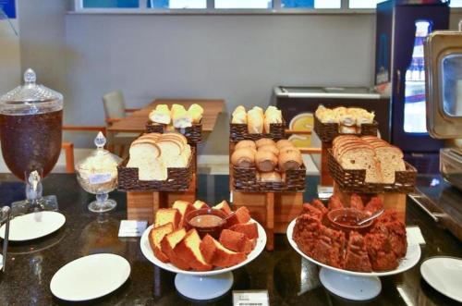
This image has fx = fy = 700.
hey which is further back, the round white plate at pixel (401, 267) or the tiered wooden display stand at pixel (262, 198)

The tiered wooden display stand is farther.

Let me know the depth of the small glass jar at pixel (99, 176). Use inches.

I'd say 84.0 in.

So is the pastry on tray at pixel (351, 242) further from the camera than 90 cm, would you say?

yes

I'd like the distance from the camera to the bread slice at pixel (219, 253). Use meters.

Close to 1.636 m.

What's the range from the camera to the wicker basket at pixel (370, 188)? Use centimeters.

The camera is 190.7 cm from the wicker basket at pixel (370, 188).

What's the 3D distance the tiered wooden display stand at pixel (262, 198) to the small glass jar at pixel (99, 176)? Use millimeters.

About 530 mm, straight-line.

